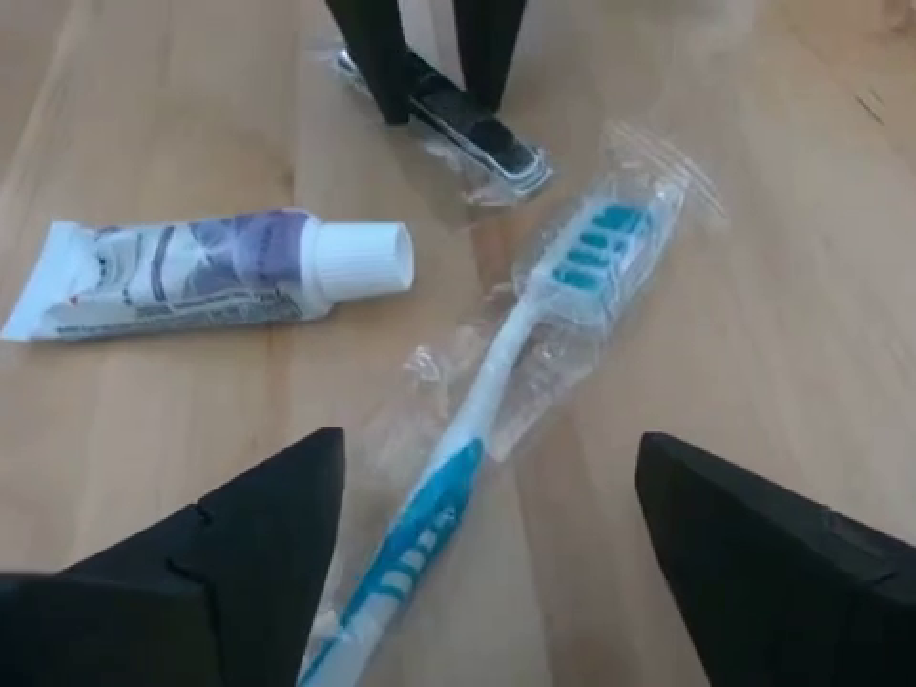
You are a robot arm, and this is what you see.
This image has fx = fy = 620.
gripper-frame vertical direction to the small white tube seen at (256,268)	up
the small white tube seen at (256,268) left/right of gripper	left
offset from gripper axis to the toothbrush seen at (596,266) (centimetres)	right 2.1, up 2.6
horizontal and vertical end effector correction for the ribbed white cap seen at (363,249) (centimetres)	left 2.8, up 2.9
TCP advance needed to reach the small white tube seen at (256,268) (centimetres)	3.3
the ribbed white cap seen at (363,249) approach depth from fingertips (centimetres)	3.5
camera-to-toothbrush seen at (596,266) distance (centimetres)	13.0
